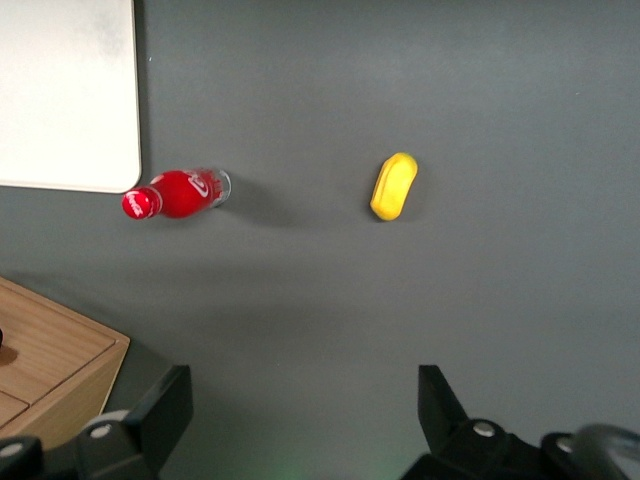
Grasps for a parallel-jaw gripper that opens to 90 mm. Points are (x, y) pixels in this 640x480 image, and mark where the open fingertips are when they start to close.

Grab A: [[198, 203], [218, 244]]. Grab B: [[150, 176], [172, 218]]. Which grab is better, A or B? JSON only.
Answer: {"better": "B", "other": "misses"}

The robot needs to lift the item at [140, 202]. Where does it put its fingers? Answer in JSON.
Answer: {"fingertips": [[145, 174], [161, 225]]}

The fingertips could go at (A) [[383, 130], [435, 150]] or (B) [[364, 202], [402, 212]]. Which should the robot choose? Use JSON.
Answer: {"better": "B", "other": "misses"}

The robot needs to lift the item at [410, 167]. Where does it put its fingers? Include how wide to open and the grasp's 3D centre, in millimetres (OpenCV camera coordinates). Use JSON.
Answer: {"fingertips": [[369, 177], [412, 193]], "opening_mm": 57, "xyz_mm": [82, -68, 479]}

